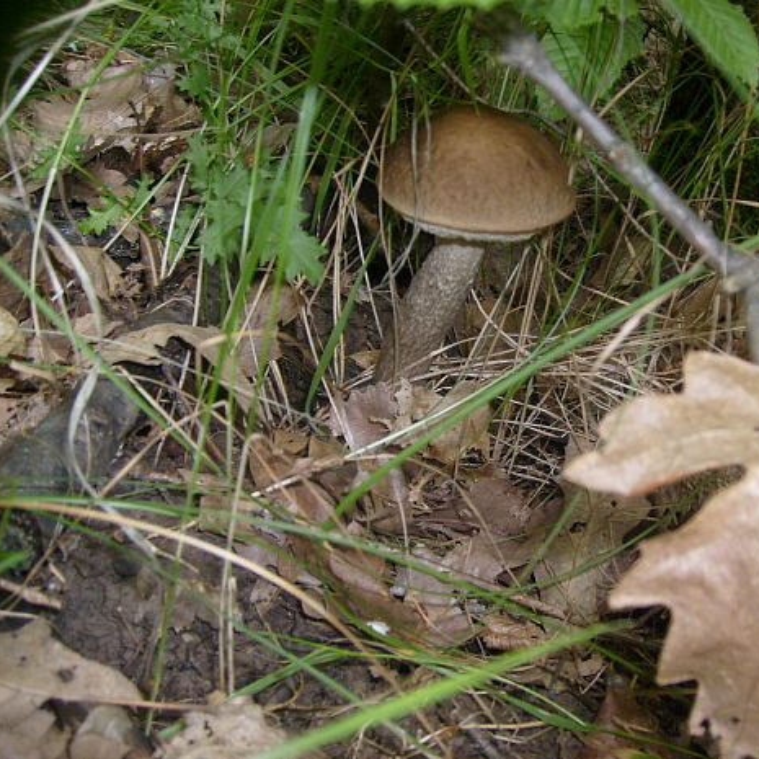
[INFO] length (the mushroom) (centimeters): 10.7
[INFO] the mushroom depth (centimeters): 35.1
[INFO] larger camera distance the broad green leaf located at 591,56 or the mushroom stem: mushroom stem
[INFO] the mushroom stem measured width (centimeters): 2.4
